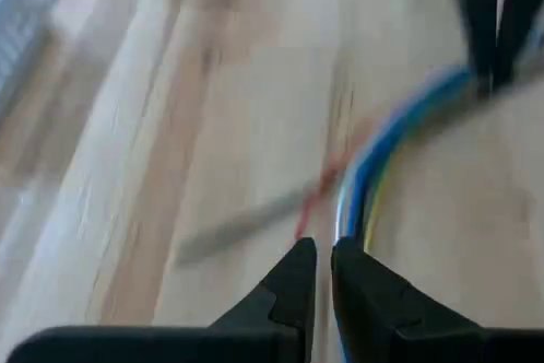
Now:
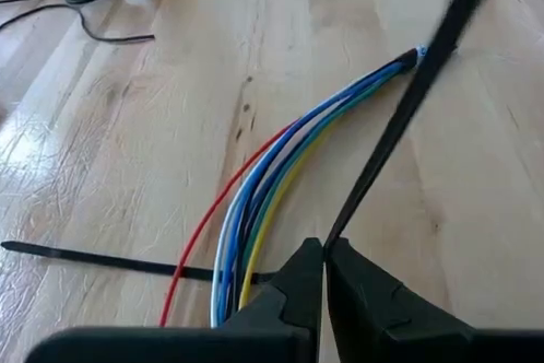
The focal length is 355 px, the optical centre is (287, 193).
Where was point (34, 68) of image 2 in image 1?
[121, 26]
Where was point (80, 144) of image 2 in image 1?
[184, 111]
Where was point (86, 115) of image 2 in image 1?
[184, 81]
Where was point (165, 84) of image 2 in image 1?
[258, 55]
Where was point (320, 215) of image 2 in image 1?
[420, 197]
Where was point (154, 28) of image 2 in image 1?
out of view
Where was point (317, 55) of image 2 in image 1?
[409, 36]
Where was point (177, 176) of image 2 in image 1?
[283, 150]
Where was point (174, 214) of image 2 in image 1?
[285, 185]
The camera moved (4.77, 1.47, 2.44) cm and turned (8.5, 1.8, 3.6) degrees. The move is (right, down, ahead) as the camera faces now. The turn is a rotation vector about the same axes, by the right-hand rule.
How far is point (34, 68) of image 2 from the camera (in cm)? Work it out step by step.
Same point in image 1: (121, 26)
Lens distortion: small
Corrected for the turn = (121, 26) rotated by (-8.5, -1.8, -3.6) degrees = (108, 95)
Parallax in x = 108 − 34 = 74 px
Pixels from centre = 108 − 287 = -179 px
Depth = (focal length × move right − pixels from centre × move ahead) / parallax = (355 × 4.77 − (-179) × 2.44) / 74 = (1693.35 − (-436.76)) / 74 = 2130.11 / 74 = 28.8 cm
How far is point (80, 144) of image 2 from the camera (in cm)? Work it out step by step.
Same point in image 1: (184, 111)
Lens distortion: small
Corrected for the turn = (184, 111) rotated by (-8.5, -1.8, -3.6) degrees = (171, 171)
Parallax in x = 171 − 80 = 91 px
Pixels from centre = 171 − 287 = -116 px
Depth = (focal length × move right − pixels from centre × move ahead) / parallax = (355 × 4.77 − (-116) × 2.44) / 91 = (1693.35 − (-283.04)) / 91 = 1976.39 / 91 = 21.7 cm
